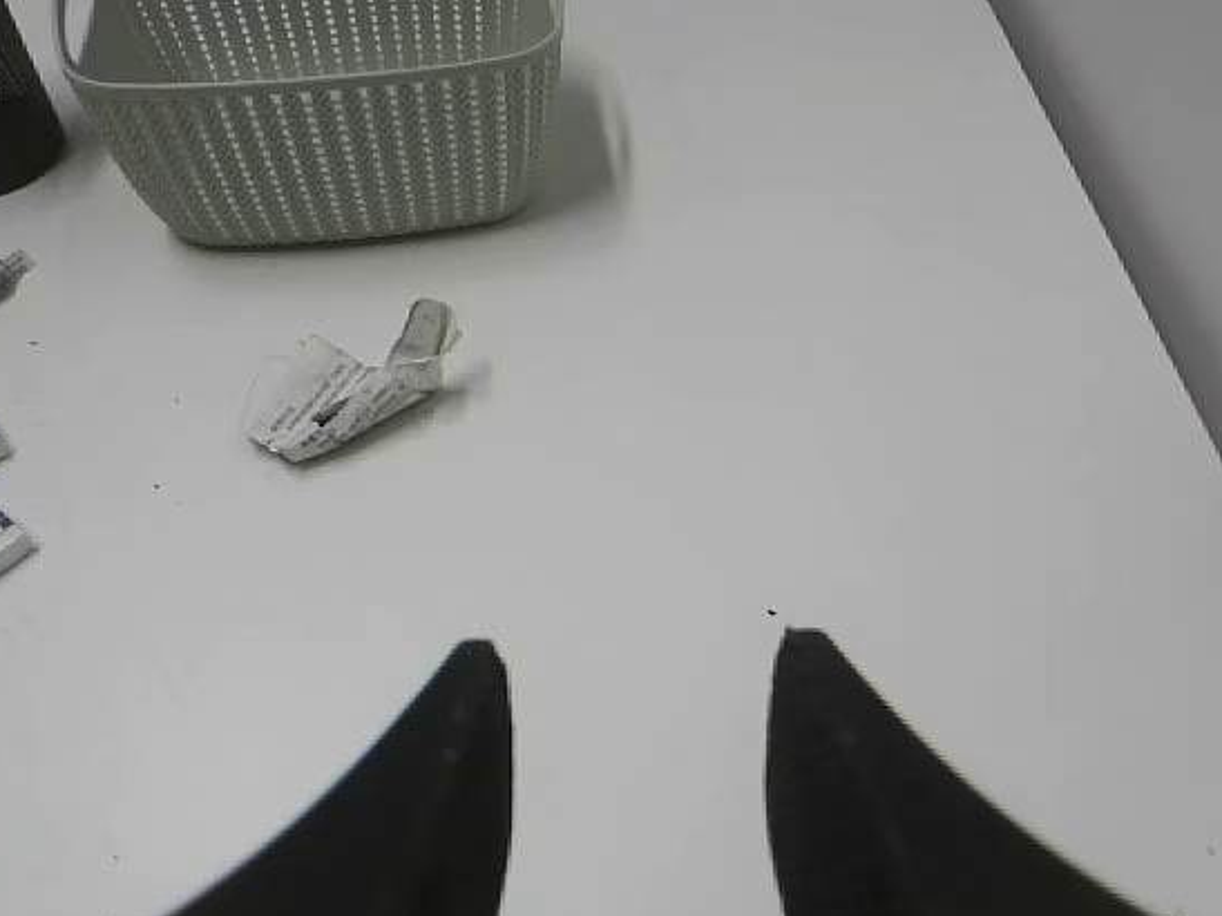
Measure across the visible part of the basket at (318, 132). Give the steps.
Real size ≈ 18.2 cm
Opposite edges: (94, 123), (543, 123)
Size in pixels = 543 - 94 = 449 px
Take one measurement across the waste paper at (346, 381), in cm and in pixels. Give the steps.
Real size ≈ 9.2 cm
Opposite edges: (249, 437), (455, 320)
Size in pixels = √((455 - 249)² + (437 - 320)²) = 237 px
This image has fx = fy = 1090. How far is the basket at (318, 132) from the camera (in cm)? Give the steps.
Depth = focal length × real size / size in pixels = 1090 × 18.2 / 449 = 44.2 cm
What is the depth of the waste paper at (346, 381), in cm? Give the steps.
Depth = focal length × real size / size in pixels = 1090 × 9.2 / 237 = 42.3 cm
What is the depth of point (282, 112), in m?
0.442
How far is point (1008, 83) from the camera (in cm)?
60.1
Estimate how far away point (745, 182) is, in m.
0.546
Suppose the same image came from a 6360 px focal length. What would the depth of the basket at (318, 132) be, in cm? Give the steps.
Depth = focal length × real size / size in pixels = 6360 × 18.2 / 449 = 257.8 cm
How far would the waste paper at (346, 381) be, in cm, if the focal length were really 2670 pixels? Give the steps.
Depth = focal length × real size / size in pixels = 2670 × 9.2 / 237 = 103.6 cm
